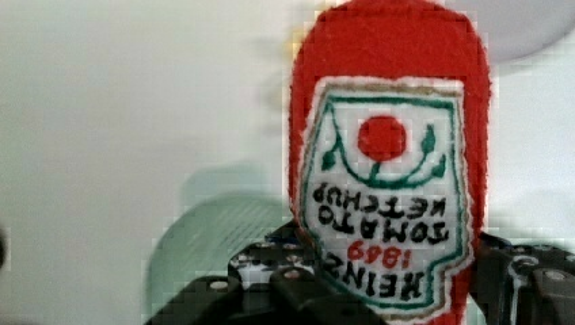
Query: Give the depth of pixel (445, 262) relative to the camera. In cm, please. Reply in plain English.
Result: Measured from the camera, pixel (445, 262) is 13.2 cm away.
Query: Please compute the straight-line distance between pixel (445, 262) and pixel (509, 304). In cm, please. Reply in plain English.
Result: The estimated distance from pixel (509, 304) to pixel (445, 262) is 2.0 cm.
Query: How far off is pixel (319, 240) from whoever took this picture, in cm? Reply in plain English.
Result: The distance from the camera to pixel (319, 240) is 13.2 cm.
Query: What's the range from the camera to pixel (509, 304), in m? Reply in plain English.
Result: The camera sees pixel (509, 304) at a depth of 0.120 m.
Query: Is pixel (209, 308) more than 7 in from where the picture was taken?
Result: No.
